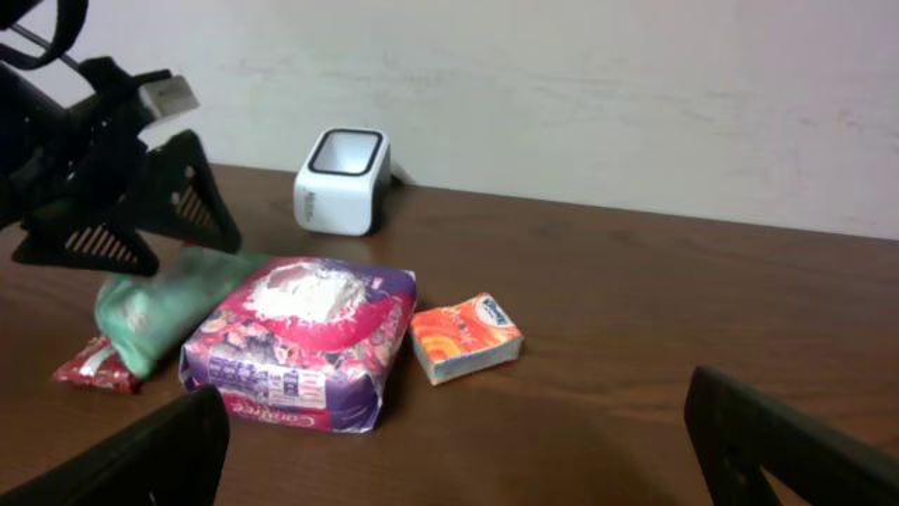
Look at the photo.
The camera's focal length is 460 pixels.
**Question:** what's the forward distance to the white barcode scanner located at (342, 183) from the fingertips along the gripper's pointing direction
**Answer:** 15.3 inches

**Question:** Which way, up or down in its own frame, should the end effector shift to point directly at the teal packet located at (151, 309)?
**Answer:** down

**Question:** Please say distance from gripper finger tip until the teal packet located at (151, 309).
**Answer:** 11.3 inches

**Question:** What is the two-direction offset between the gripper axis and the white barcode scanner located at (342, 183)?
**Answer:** left 4.4 inches and down 2.4 inches

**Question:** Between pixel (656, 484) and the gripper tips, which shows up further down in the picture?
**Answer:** pixel (656, 484)

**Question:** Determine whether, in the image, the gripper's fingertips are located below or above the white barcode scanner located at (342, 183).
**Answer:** below

